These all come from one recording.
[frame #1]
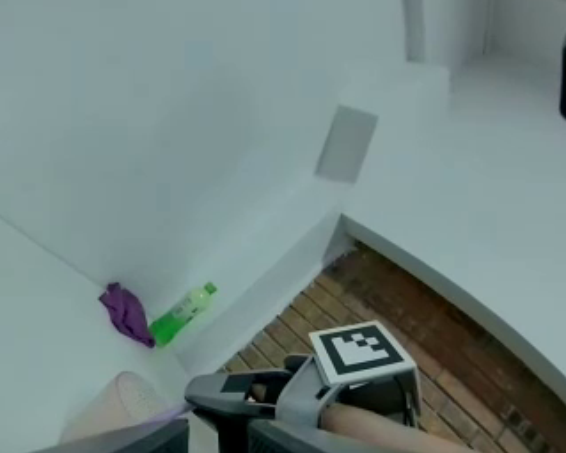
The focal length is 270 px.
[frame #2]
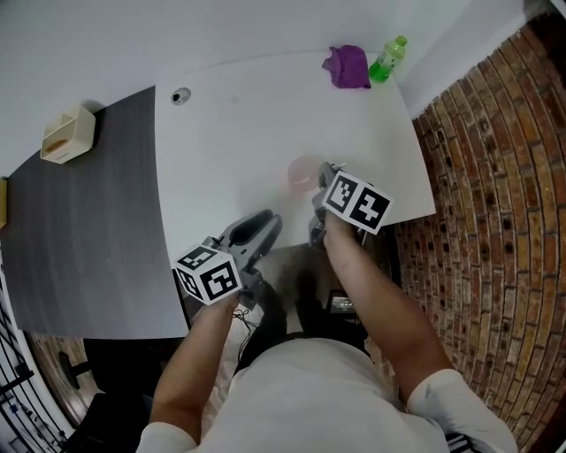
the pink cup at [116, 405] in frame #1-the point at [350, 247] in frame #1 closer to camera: the pink cup at [116, 405] in frame #1
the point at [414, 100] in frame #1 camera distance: 89.6 cm
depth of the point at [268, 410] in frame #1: 15.7 cm
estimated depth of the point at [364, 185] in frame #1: 86.9 cm
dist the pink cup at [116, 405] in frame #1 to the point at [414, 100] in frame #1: 109.3 cm
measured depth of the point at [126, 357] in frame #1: 36.7 cm
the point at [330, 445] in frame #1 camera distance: 7.5 cm
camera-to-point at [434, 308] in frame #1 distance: 75.0 cm
